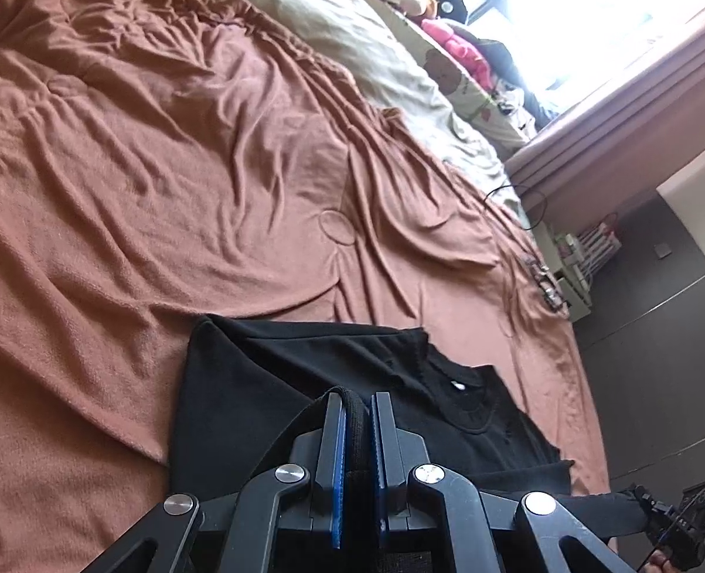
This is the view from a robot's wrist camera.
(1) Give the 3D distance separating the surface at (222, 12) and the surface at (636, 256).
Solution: 2042 mm
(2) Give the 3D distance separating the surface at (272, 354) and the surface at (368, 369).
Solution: 98 mm
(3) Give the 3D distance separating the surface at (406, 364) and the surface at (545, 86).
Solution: 2361 mm
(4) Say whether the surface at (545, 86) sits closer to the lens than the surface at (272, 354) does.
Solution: no
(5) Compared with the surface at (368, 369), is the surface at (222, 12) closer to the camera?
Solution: no
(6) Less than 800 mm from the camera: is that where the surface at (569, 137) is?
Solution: no
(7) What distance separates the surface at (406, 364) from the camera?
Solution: 362 mm
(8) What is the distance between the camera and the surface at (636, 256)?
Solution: 1487 mm
